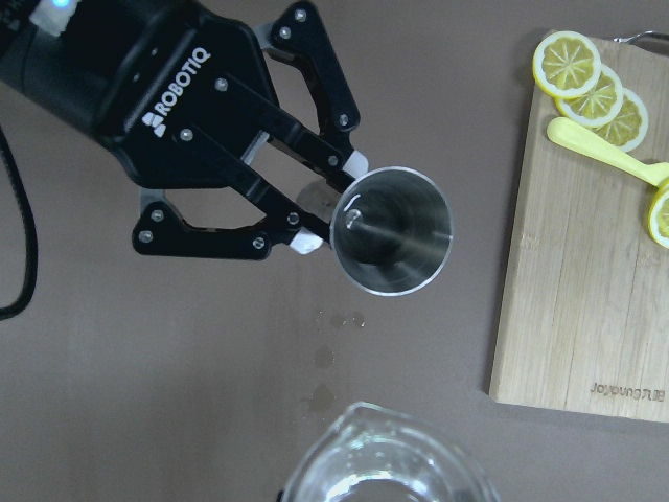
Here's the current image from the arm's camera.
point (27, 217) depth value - 40.4 cm
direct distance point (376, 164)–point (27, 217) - 29.8 cm
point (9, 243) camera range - 40.3 cm
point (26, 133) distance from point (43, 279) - 12.3 cm
